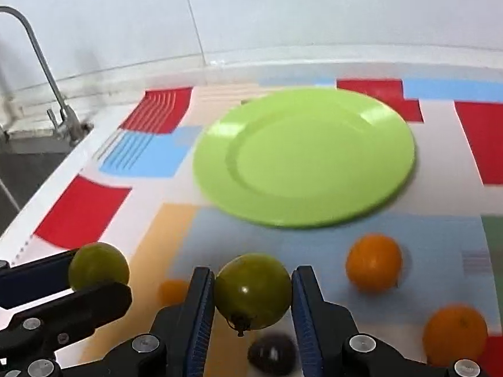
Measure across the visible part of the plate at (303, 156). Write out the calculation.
Real size ≈ 21.8 cm
Edge pixels: (192, 157), (416, 157)
Size in pixels = 416 - 192 = 224 px
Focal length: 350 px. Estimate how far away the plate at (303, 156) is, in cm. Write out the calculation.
Depth = focal length * real size / size in pixels = 350 * 21.8 / 224 = 34.1 cm
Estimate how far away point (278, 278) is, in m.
0.11
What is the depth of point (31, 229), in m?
0.33
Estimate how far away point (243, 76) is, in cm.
47.6
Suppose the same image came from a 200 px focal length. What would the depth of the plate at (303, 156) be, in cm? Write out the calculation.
Depth = focal length * real size / size in pixels = 200 * 21.8 / 224 = 19.5 cm
